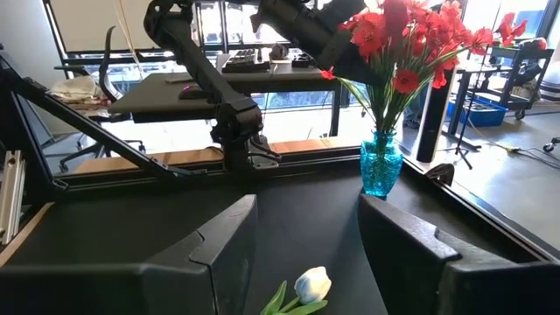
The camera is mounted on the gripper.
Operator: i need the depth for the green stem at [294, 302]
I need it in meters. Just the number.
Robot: 0.334
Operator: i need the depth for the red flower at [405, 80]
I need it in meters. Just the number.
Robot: 0.393
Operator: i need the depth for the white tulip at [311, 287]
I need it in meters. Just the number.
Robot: 0.327
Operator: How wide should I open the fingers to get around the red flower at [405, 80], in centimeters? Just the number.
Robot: 3.6
